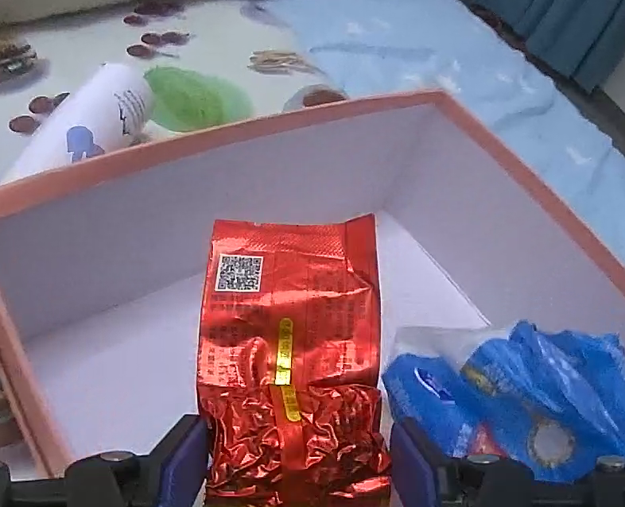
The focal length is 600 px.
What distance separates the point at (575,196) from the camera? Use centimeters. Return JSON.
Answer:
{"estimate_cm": 58.4}
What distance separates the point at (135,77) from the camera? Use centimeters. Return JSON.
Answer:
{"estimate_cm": 40.9}
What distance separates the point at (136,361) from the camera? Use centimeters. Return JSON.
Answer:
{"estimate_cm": 32.8}
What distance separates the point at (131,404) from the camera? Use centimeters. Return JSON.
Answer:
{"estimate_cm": 31.0}
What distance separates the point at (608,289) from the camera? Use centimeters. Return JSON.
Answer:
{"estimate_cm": 33.0}
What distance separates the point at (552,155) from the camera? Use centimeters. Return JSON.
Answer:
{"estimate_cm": 62.4}
